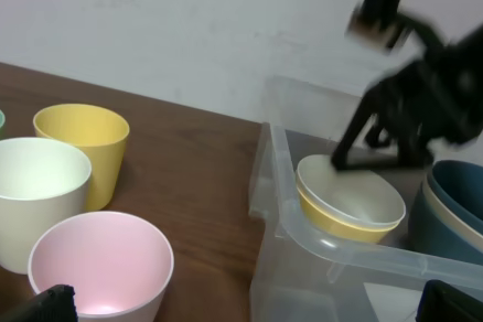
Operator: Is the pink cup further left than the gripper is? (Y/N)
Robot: Y
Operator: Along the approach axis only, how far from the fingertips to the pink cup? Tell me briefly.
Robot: Something like 11.9 centimeters.
